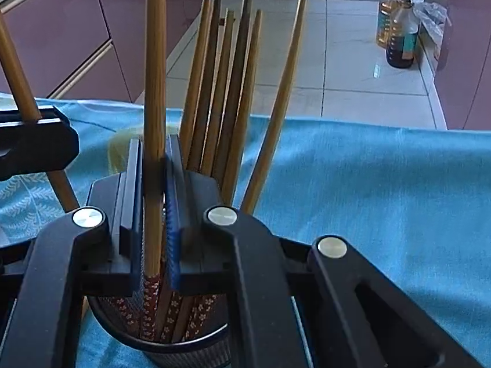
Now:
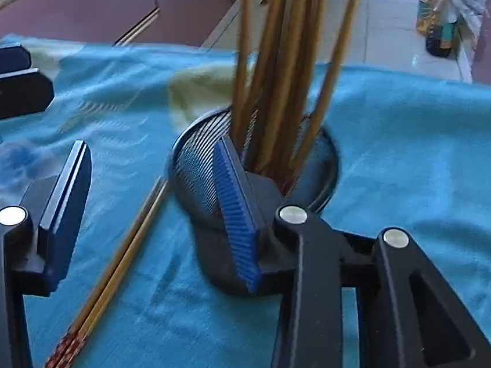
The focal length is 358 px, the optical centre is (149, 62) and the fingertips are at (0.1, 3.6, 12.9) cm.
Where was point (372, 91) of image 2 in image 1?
[322, 148]
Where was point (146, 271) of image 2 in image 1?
[89, 347]
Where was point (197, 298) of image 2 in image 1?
out of view
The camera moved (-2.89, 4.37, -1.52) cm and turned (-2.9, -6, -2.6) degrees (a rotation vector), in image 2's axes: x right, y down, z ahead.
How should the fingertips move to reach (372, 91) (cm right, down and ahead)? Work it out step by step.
Match in image 1: (322, 148)
Lens distortion: too large to triangulate
Depth ≈ 29.0 cm
Right of the camera ≈ 21.1 cm
Down from the camera ≈ 2.8 cm
From the fingertips = (right, down, depth) - fingertips = (21.1, 2.8, 29.0) - (0.1, 3.6, 12.9) = (21.0, -0.8, 16.1) cm
Is that point where the fingertips would close? no
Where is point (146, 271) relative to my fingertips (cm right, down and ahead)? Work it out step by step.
Match in image 1: (89, 347)
Lens distortion: too large to triangulate
Depth ≈ 21.9 cm
Right of the camera ≈ -0.2 cm
Down from the camera ≈ 14.7 cm
From the fingertips = (right, down, depth) - fingertips = (-0.2, 14.7, 21.9) - (0.1, 3.6, 12.9) = (-0.3, 11.1, 9.0) cm
Is that point where the fingertips would close? no
